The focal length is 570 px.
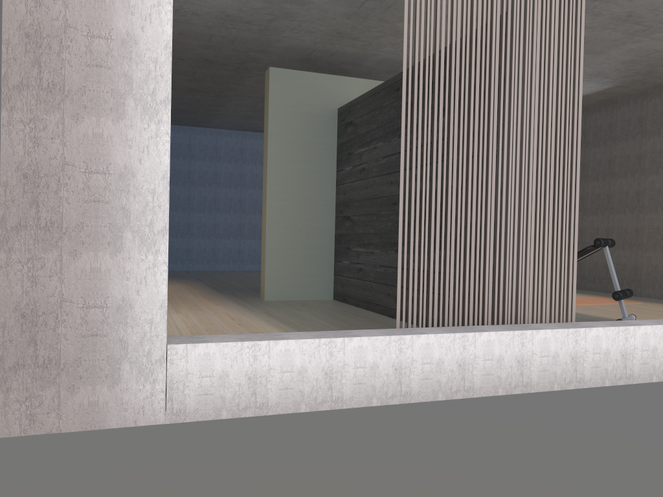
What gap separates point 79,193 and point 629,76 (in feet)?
23.0

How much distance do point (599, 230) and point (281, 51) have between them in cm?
523

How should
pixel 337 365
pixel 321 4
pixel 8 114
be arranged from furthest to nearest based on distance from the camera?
pixel 321 4, pixel 337 365, pixel 8 114

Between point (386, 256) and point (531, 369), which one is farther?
point (386, 256)

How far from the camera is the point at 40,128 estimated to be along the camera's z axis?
81.2 inches

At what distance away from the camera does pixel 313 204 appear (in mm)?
6366

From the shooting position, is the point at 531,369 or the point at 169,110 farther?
the point at 531,369

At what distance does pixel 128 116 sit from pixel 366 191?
3655mm

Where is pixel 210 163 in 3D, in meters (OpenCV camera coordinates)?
(-2.36, -1.65, 11.15)

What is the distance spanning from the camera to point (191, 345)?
227cm

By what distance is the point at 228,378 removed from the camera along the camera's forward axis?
232 cm

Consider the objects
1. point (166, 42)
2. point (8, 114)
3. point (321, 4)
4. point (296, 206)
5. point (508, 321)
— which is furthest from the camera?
point (296, 206)

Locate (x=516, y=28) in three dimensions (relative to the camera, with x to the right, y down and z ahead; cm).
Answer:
(97, -115, 301)

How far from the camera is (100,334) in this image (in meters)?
2.15

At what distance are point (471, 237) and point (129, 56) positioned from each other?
71.1 inches

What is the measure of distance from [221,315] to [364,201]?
1794 millimetres

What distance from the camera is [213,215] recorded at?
1120cm

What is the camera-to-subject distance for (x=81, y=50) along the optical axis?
210 cm

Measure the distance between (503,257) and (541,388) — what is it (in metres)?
0.68

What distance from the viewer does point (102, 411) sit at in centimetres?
216

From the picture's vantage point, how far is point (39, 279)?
207cm

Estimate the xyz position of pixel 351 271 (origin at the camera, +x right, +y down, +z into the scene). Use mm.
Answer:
(206, 239, 5980)

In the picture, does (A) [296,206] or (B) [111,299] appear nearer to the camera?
(B) [111,299]
